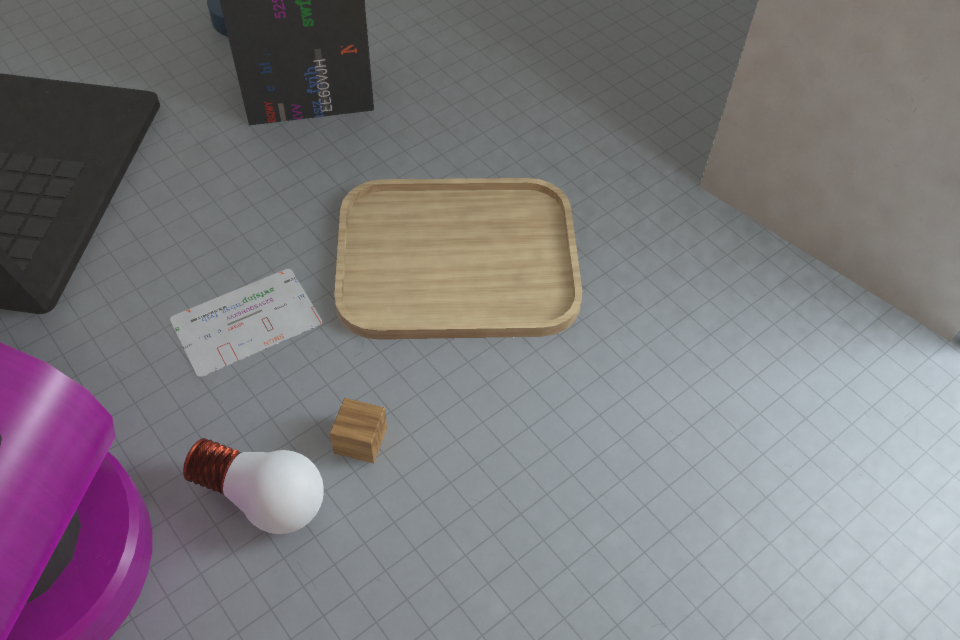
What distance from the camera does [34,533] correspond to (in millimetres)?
402

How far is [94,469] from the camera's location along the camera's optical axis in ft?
1.468

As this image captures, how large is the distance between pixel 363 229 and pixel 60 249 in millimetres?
203

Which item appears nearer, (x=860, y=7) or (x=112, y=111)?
(x=860, y=7)

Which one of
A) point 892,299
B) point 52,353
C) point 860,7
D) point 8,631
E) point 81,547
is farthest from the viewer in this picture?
point 892,299

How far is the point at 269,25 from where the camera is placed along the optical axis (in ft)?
2.081

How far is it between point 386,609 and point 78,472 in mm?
173

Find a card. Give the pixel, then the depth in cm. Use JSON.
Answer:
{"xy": [244, 322], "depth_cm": 59.1}

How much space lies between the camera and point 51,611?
445 millimetres

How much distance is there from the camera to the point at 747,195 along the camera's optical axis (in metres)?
0.648

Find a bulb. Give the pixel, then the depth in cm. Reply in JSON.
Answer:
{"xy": [259, 483], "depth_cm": 47.9}

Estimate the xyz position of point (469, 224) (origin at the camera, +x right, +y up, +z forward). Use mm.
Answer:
(-7, 68, 644)

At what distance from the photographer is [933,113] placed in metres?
0.512

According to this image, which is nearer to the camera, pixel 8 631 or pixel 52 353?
pixel 8 631

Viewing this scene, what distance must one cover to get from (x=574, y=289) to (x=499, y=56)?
0.847 feet

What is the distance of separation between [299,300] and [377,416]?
0.121 m

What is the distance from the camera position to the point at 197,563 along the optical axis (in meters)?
0.497

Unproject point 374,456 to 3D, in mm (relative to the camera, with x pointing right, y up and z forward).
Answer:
(-62, -80, 532)

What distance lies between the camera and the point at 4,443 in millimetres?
393
